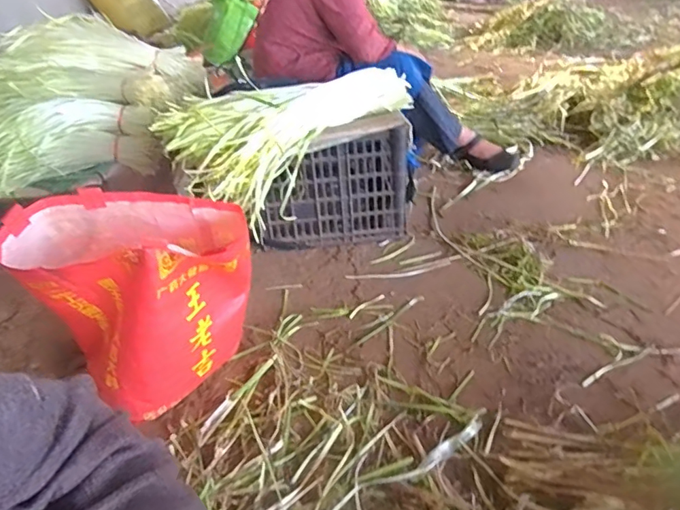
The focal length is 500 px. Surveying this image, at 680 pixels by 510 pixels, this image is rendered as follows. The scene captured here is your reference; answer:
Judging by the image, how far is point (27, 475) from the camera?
24.5 cm

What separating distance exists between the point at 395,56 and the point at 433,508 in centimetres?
115.4

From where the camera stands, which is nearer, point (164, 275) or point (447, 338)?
point (164, 275)

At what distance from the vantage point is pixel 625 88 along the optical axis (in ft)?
6.338

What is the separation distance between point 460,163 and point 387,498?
45.90 inches

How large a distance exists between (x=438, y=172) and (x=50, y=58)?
1212mm

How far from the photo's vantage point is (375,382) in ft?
2.904

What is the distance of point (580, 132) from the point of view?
5.764 ft

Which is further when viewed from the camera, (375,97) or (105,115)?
(105,115)

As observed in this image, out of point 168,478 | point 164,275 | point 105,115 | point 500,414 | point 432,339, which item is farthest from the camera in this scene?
point 105,115

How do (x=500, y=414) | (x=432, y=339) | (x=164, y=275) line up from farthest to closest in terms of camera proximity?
(x=432, y=339)
(x=500, y=414)
(x=164, y=275)

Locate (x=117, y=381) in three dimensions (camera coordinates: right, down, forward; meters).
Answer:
(-0.363, 0.207, 0.807)

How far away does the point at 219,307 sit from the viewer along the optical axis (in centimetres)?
85.5

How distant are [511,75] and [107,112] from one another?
2.074m

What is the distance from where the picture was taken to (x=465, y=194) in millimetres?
1471

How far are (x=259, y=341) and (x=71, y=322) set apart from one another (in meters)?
0.340

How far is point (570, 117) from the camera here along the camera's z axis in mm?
1810

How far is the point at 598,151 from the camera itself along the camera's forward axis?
5.370ft

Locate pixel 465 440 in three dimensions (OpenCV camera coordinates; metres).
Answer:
(0.194, 0.288, 0.779)

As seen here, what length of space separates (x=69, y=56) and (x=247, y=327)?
106.8cm

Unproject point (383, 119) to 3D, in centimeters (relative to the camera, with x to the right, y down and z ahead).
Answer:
(9.9, -31.2, 115.3)

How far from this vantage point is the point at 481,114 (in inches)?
74.98

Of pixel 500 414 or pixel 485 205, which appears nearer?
pixel 500 414
